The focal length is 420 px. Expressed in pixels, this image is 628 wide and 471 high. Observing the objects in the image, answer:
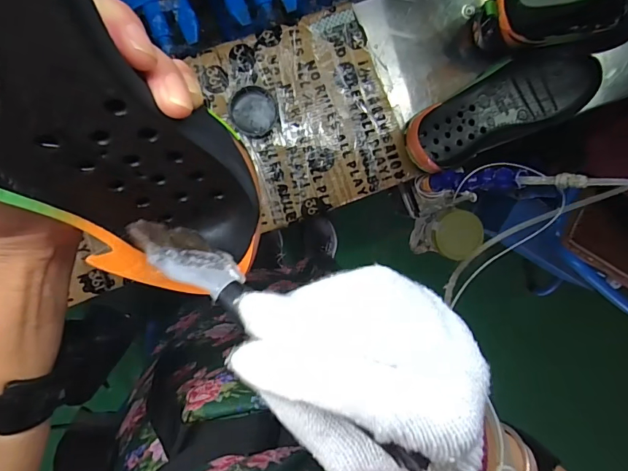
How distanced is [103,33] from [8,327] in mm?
167

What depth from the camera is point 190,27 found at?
565 mm

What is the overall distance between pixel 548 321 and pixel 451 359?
146.8 centimetres

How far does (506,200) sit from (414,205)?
58.4cm

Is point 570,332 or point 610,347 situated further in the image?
point 570,332

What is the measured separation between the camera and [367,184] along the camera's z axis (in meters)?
0.568

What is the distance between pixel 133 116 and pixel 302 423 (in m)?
0.145

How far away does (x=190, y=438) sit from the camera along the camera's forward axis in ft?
1.064

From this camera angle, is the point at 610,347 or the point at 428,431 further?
the point at 610,347

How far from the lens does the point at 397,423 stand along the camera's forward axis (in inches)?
6.19

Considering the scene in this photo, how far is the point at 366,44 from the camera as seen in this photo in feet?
1.805

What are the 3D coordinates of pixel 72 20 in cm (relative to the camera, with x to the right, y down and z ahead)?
(-7.3, -6.5, 13.0)

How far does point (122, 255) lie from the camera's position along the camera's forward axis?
0.710 feet

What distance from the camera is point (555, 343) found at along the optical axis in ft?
4.662

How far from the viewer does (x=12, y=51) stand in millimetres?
137

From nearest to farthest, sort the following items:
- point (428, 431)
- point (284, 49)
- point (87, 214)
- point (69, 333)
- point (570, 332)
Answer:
point (428, 431) < point (87, 214) < point (69, 333) < point (284, 49) < point (570, 332)

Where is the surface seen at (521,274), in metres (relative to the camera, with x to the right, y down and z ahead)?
(0.723, 0.135, 1.452)

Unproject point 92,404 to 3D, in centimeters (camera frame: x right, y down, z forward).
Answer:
(-40.4, 30.8, 79.3)

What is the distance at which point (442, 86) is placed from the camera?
562mm

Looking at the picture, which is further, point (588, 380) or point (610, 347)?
point (588, 380)

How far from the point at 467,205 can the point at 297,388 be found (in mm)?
1185

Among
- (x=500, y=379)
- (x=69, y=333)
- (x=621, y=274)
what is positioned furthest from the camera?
(x=500, y=379)

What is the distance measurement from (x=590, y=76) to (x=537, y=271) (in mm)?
980
